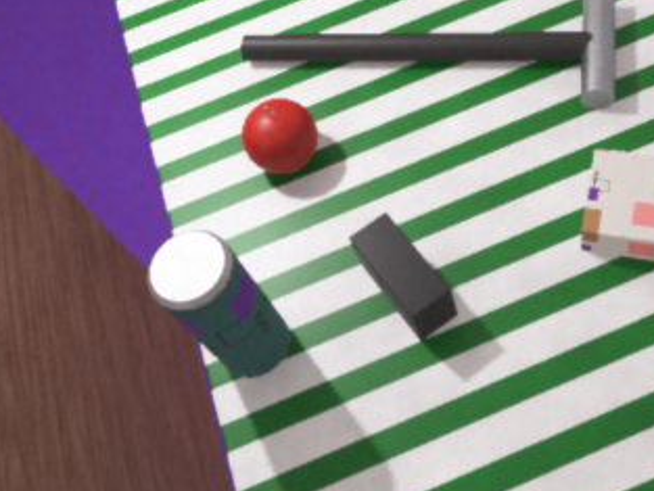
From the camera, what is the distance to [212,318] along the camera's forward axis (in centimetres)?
51.3

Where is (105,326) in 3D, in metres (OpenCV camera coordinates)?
(-0.318, 0.116, 1.247)

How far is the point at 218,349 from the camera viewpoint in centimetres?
55.7

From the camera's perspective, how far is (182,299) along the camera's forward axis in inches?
19.50

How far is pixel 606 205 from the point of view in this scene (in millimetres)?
569

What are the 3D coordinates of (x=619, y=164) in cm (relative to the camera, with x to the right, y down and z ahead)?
(21.3, -5.9, 58.1)

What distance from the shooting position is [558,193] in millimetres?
615

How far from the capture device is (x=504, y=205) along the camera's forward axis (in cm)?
62.2

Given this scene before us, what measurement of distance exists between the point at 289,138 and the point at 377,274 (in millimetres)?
139

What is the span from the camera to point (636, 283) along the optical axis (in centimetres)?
56.9

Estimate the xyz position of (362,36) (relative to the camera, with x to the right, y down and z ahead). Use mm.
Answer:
(31, -181, 701)

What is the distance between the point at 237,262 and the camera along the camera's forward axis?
1.688 feet

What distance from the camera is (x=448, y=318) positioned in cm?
58.6
